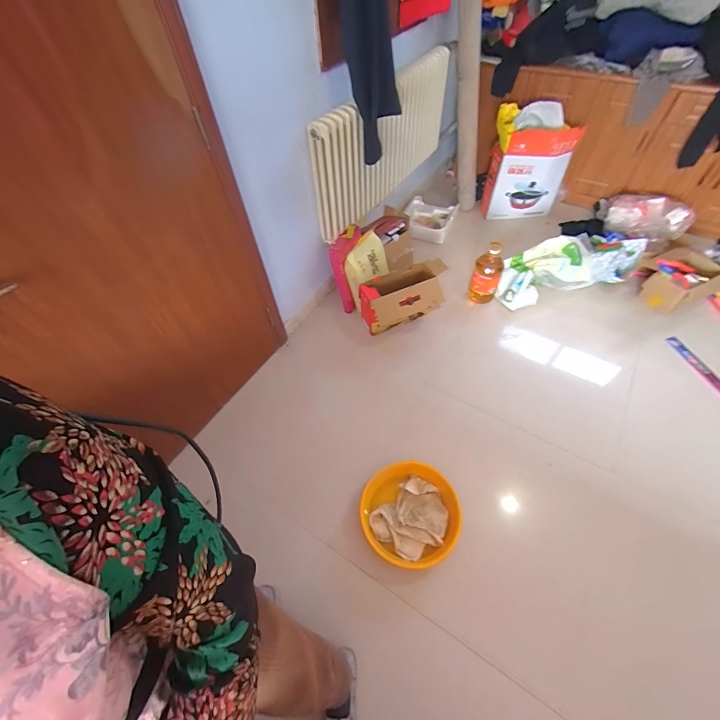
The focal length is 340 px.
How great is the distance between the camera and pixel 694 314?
1659 millimetres

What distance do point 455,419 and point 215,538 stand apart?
4.939 feet

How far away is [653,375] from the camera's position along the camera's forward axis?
164.2cm

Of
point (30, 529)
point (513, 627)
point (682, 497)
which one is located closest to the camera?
point (30, 529)

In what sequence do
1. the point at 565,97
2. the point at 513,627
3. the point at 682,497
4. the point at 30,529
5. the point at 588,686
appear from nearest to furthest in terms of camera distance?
the point at 30,529 → the point at 588,686 → the point at 513,627 → the point at 682,497 → the point at 565,97

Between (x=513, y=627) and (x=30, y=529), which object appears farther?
(x=513, y=627)

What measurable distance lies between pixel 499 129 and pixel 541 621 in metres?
2.39

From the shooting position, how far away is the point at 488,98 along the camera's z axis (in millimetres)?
2061

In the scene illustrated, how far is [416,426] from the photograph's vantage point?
5.618 ft

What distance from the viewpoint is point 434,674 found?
3.974 feet

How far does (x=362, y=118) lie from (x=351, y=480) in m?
1.58

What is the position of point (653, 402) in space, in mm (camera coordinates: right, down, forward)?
(1387, 200, 1627)

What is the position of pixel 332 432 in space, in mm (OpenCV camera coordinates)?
(-139, 373, 1776)

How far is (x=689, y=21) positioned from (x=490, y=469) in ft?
7.69

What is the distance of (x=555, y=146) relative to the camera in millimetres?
1911

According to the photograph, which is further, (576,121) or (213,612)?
(576,121)

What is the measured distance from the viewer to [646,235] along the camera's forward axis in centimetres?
183.6

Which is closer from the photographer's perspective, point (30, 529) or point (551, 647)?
point (30, 529)

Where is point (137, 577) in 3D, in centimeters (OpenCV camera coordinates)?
(-14.4, 14.1, 22.3)

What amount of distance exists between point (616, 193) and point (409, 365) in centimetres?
171.6

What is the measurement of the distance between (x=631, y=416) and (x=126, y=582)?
6.748ft

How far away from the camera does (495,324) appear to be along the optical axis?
6.026 feet

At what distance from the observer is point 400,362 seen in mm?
1772
